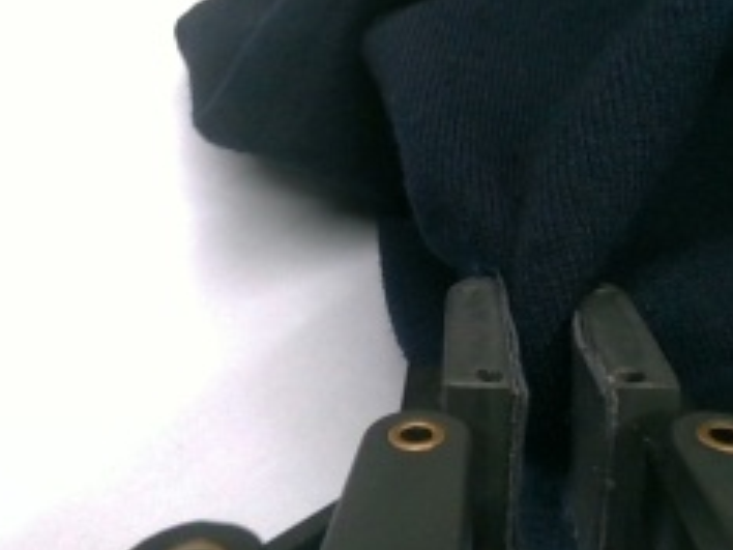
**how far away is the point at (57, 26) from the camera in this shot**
The depth is 26.9 cm.

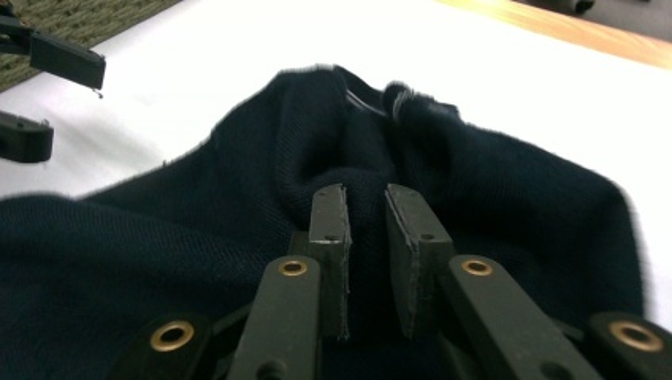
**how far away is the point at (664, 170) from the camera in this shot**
The depth is 24.6 cm.

